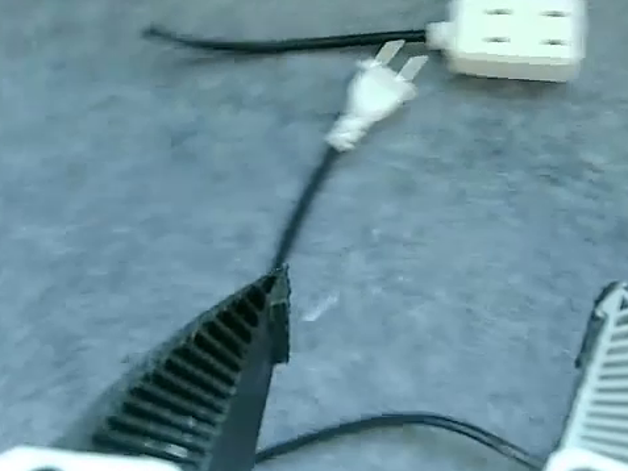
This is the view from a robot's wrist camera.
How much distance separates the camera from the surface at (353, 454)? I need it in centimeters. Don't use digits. twenty-four centimetres
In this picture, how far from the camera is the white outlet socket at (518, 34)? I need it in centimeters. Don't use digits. twenty-three centimetres
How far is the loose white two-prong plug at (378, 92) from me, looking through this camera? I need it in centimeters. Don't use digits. twenty-five centimetres
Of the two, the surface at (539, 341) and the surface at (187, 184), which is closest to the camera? the surface at (539, 341)
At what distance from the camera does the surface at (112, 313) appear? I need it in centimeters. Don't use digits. twenty-seven centimetres
